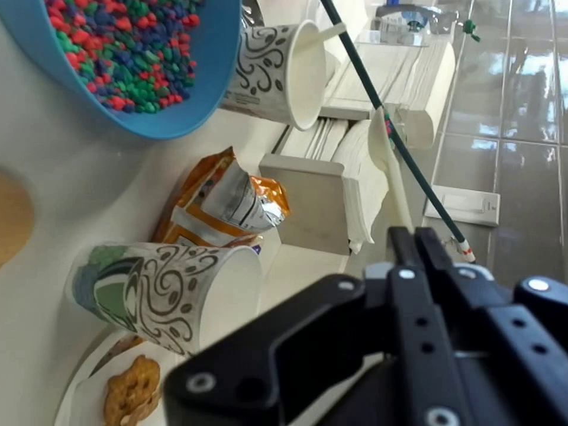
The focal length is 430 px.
The width across the cup near <174, 291> works out to seven centimetres.
